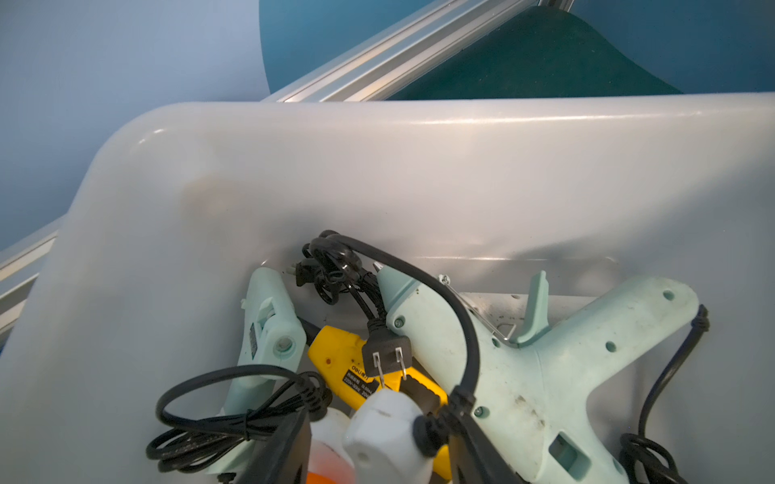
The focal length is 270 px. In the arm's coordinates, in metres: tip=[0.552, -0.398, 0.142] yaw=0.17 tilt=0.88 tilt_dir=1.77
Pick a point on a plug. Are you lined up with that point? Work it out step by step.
Plug: at (386, 350)
Going straight down, the gripper lands at: (382, 415)
Offset right in the image ~ 0.000 m
Offset up in the image ~ 0.025 m
Image right, in the arm's axes = (cos(yaw), sin(yaw)) = (cos(0.17), sin(0.17)) = (0.986, 0.169)
Image up, in the arm's axes = (-sin(yaw), cos(yaw)) = (-0.169, 0.986)
Move = offset right * image right + offset up * image up = 0.000 * (0.986, 0.169) + 0.025 * (-0.169, 0.986) = (-0.004, 0.025) m
New position = tip + move = (0.552, -0.398) + (-0.004, 0.025) = (0.548, -0.373) m
Length of the move = sqrt((-0.004)**2 + 0.025**2) = 0.025 m
Lined up (within 0.02 m)? 0.025 >= 0.02, so no
